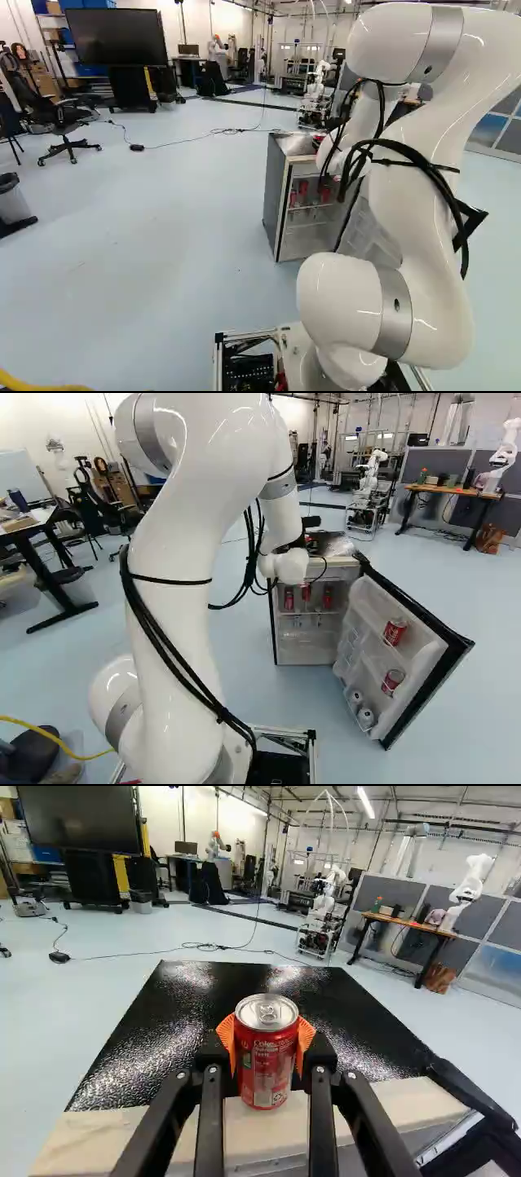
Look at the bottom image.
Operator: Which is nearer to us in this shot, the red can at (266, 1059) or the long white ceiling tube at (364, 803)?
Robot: The red can
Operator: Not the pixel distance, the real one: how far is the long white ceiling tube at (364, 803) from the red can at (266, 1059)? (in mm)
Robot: 7954 millimeters
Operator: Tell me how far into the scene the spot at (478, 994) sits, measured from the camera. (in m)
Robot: 2.691 meters
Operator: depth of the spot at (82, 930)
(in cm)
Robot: 250.2 centimeters
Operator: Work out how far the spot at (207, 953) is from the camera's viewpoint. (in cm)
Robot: 244.8 centimeters
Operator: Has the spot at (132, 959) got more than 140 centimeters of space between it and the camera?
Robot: Yes
